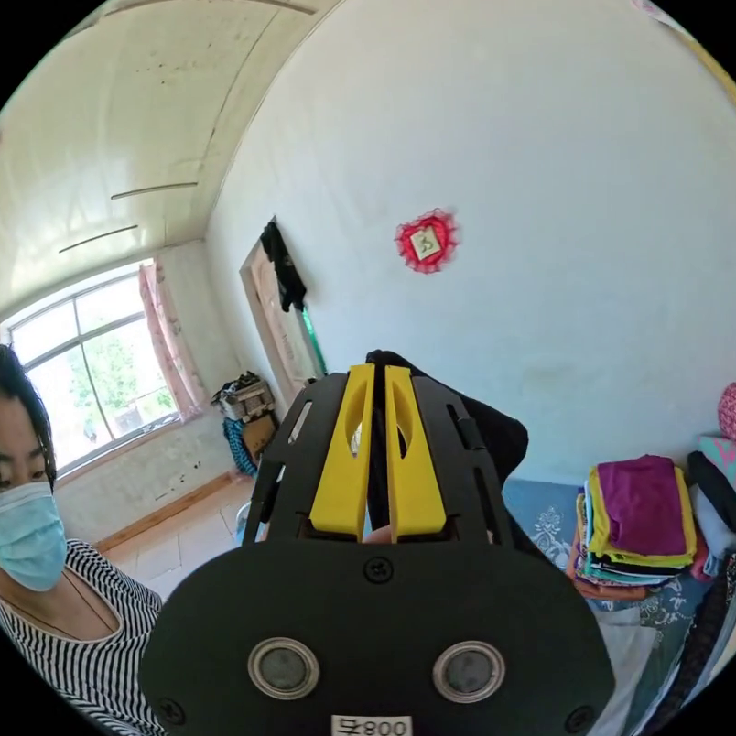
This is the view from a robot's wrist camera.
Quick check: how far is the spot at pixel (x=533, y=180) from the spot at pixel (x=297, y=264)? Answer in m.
Roughly 1.279 m.
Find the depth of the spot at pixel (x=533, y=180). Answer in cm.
Looks like 51.9 cm.
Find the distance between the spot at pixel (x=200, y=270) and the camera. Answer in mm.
Looks like 2767 mm.
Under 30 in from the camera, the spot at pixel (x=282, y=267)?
No.
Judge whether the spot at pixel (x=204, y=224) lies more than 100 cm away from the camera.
Yes.
